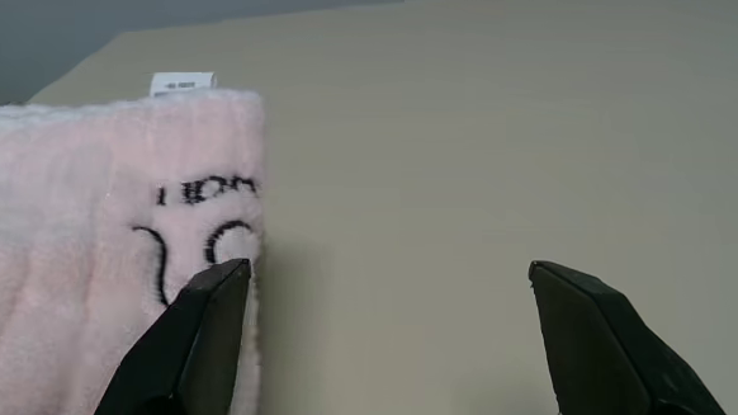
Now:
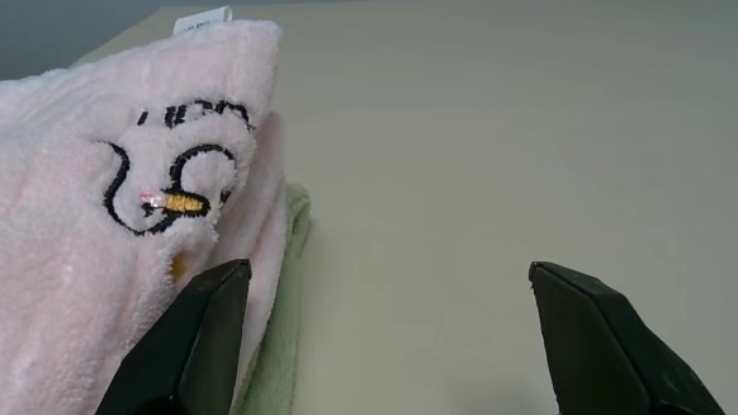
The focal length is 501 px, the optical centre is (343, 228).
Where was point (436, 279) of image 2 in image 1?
[394, 306]
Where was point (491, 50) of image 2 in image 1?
[452, 55]
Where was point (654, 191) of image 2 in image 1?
[610, 192]
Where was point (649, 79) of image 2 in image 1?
[607, 73]
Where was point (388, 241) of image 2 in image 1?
[347, 270]
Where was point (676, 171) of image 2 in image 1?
[632, 170]
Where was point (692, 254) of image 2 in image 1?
[646, 256]
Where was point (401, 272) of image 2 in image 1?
[359, 301]
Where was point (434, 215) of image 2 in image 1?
[393, 237]
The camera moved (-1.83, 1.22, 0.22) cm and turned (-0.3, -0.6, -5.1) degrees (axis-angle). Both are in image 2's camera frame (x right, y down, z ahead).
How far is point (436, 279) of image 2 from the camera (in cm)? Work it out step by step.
In image 1: (394, 306)
Lens distortion: small
Without the rotation = (394, 306) rotated by (0.3, 0.6, 5.1) degrees = (392, 308)
Disparity in x = 392 - 436 = -44 px
Pixels from centre = 392 - 343 = 49 px
Depth = (focal length · move right - pixels from centre · move ahead) / disparity = (501 · (-1.83) - 49 · 0.22) / (-44) = (-916.83 - 10.78) / (-44) = -927.61 / (-44) = 21.1 cm
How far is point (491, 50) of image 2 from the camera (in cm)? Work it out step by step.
In image 1: (452, 55)
Lens distortion: small
Without the rotation = (452, 55) rotated by (0.3, 0.6, 5.1) degrees = (473, 62)
Disparity in x = 473 - 491 = -18 px
Pixels from centre = 473 - 343 = 130 px
Depth = (focal length · move right - pixels from centre · move ahead) / disparity = (501 · (-1.83) - 130 · 0.22) / (-18) = (-916.83 - 28.6) / (-18) = -945.43 / (-18) = 52.5 cm
